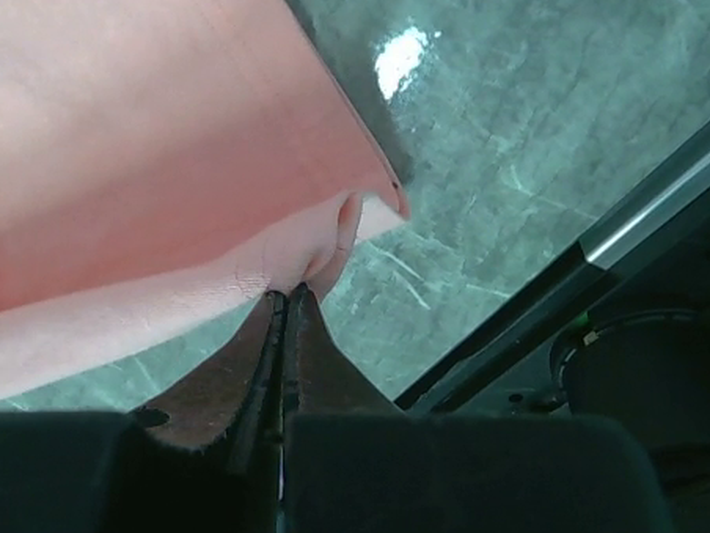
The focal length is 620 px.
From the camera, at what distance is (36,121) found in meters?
0.206

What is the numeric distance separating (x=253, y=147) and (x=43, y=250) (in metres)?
0.106

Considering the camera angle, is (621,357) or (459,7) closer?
(459,7)

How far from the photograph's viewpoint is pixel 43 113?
204 mm

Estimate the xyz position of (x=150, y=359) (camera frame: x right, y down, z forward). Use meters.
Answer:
(-0.098, 0.044, 0.292)

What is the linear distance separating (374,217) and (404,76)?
52 mm

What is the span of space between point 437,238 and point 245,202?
0.238ft

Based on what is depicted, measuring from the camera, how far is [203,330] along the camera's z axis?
0.908 feet

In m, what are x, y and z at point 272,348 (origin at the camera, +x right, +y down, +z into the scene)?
(-0.014, 0.014, 0.105)

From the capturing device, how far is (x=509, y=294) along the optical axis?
25.3 centimetres

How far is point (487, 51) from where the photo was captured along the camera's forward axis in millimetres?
185

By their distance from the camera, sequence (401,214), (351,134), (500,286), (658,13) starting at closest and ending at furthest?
(658,13)
(351,134)
(401,214)
(500,286)

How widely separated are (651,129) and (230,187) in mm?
141

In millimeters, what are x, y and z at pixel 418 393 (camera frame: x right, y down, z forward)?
(30, 60, 300)

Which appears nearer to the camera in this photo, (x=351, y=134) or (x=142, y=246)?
(x=351, y=134)

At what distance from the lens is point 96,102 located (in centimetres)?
20.0

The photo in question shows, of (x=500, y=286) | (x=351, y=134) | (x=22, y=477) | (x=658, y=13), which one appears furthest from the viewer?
(x=500, y=286)

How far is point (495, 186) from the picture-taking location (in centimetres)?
21.8

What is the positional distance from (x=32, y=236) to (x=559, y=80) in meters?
0.206

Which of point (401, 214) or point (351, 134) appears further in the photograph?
point (401, 214)

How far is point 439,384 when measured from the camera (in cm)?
29.4

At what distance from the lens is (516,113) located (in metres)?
0.198

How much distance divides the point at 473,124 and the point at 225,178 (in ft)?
0.287
